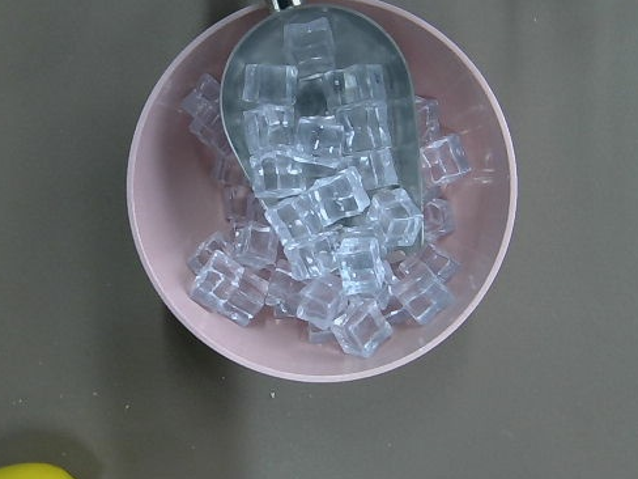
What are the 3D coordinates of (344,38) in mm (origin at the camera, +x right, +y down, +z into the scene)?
(13, -102, 309)

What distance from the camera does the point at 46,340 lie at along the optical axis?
39.7cm

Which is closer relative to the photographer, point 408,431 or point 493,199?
point 493,199

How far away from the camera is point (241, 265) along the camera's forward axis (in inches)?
13.65

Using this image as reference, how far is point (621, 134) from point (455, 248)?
151mm

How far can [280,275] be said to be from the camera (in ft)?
1.142

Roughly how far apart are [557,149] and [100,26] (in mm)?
316

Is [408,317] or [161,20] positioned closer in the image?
[408,317]

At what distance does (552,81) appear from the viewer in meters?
0.409

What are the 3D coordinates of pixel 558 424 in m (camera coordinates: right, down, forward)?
(0.159, 0.123, 0.411)

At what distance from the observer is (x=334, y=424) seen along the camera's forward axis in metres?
0.406

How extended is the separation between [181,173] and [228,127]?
5.7 cm

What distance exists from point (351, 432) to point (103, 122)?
0.266 meters

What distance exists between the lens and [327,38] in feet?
1.013

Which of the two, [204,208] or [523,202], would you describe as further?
[523,202]

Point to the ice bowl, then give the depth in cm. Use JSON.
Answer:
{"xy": [153, 227], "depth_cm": 32.2}

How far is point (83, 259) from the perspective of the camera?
0.398 meters

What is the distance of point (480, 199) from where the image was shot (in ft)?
1.134
